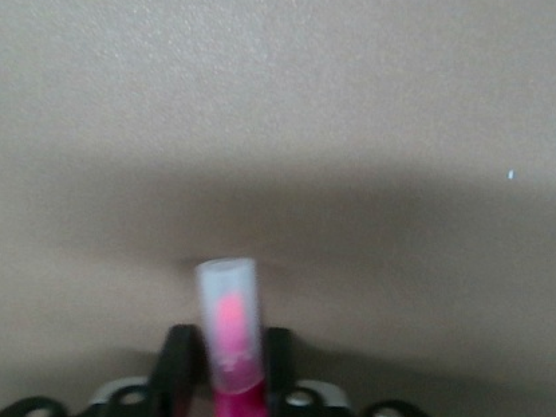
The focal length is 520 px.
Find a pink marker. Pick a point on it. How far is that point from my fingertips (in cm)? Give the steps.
Where the fingertips would meet: pixel (226, 359), depth ≈ 16.4 cm
Pink marker: pixel (225, 280), depth ≈ 13.6 cm
Ahead = object depth - fingertip depth = 13.6 - 16.4 = -2.8 cm
Right of the fingertips ≈ 0.2 cm
Down from the fingertips ≈ -3.1 cm
Straight-line distance = √(ahead² + right² + down²) = √((-2.8)² + 0.2² + (-3.1)²) = 4.2 cm
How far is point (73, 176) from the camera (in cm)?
15.0
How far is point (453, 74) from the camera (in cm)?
14.4
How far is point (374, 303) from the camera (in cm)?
15.1
